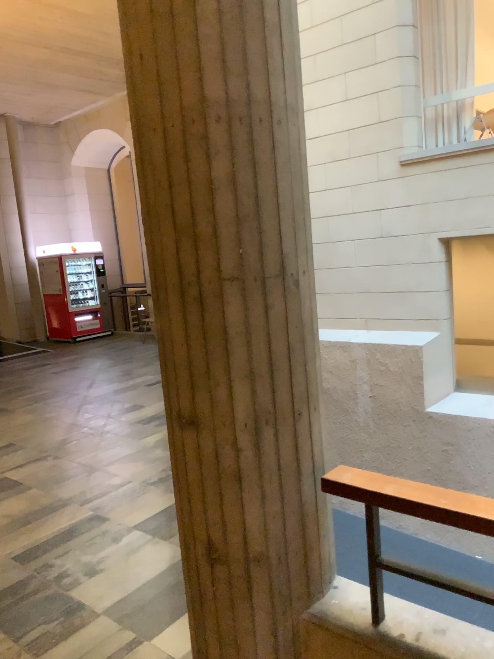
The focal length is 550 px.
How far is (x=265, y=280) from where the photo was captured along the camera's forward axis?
1.57 metres

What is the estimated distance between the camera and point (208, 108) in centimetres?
148

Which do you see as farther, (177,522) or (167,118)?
(177,522)

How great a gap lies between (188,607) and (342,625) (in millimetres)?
524

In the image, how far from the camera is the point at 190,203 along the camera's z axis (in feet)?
5.04

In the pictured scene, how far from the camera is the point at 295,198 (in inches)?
62.4

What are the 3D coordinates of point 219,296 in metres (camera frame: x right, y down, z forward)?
(-0.08, -0.07, 1.55)

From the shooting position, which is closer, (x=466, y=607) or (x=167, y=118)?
(x=167, y=118)

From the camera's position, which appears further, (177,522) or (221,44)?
(177,522)

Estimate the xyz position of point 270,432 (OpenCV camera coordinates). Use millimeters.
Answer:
(72, 329, 1627)

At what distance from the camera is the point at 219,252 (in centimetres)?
153

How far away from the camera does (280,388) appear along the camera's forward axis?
162 cm

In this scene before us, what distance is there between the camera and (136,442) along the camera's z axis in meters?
4.76

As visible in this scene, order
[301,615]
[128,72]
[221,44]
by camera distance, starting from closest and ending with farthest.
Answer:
1. [221,44]
2. [128,72]
3. [301,615]

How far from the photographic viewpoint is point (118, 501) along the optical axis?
12.0ft

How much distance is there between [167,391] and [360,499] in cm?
67

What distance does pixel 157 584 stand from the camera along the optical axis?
2695 millimetres

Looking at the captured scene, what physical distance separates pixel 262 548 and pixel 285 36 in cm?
152

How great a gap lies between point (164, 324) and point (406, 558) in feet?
3.37

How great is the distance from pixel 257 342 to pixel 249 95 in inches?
27.0

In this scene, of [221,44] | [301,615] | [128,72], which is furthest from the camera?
[301,615]

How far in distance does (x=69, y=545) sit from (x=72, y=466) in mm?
1248

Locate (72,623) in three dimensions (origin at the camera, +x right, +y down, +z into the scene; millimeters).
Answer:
(-784, 1355, 2459)
